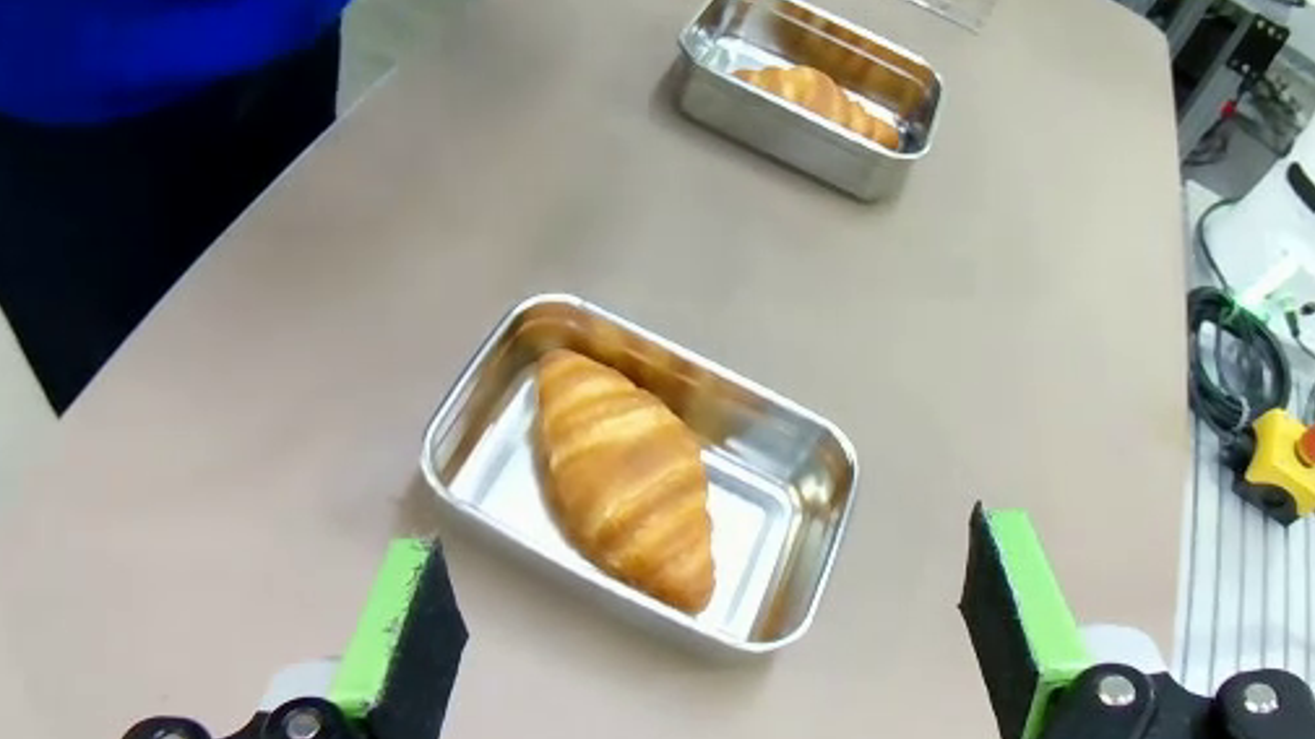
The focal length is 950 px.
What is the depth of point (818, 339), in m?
0.560
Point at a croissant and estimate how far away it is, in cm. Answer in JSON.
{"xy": [618, 454], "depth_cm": 42.5}
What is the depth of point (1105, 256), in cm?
69.2
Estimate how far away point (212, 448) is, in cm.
41.5
